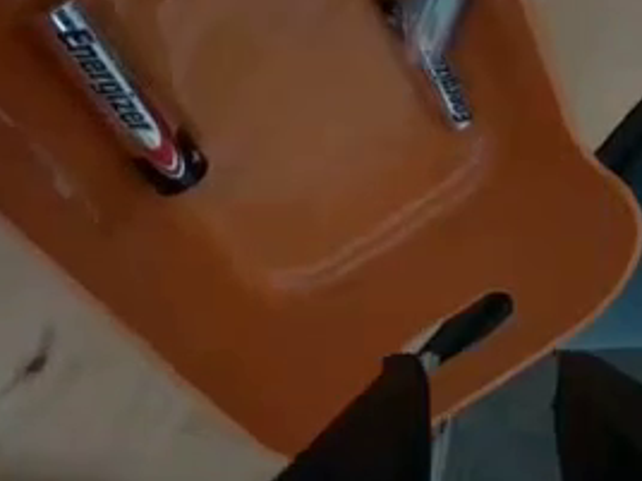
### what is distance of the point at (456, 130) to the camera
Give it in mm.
208 millimetres from the camera.

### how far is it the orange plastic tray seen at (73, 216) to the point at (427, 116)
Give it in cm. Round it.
Roughly 10 centimetres.

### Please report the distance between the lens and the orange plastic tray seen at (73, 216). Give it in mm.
Close to 154 millimetres.

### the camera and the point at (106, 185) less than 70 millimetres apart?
no

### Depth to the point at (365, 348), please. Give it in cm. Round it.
About 20 centimetres from the camera.

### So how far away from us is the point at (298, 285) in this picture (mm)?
Close to 218 millimetres.

